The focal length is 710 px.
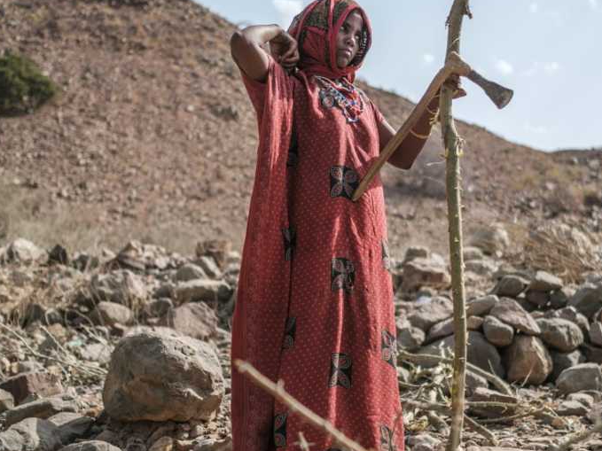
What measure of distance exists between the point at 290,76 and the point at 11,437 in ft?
6.13

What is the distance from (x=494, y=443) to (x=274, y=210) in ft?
4.95

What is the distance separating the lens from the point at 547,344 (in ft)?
14.4

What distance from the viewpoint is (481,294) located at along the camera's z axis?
5918 millimetres

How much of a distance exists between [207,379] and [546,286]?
9.71ft

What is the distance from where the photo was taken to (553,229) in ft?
22.8

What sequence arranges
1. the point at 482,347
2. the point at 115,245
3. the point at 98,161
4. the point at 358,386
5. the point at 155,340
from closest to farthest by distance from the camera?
the point at 358,386, the point at 155,340, the point at 482,347, the point at 115,245, the point at 98,161

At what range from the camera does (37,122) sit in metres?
19.2

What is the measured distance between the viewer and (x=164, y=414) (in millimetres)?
3334

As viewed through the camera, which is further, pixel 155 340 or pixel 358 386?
pixel 155 340

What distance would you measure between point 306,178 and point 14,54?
804 inches

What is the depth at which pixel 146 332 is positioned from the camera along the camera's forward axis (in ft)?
11.0

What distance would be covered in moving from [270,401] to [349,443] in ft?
4.38

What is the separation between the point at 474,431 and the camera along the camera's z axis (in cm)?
337

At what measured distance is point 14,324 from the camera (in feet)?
16.7

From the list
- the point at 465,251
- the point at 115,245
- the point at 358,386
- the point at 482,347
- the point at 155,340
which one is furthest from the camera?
the point at 115,245

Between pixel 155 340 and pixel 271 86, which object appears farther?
pixel 155 340

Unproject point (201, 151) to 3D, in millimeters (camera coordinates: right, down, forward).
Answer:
(-2606, -1941, 19017)

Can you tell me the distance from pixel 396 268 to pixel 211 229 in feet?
27.2

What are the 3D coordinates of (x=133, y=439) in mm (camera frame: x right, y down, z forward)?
(-773, 994, 3332)

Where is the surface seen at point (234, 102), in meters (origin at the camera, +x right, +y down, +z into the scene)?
(-2.00, -3.74, 21.81)

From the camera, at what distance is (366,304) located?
2.43 metres
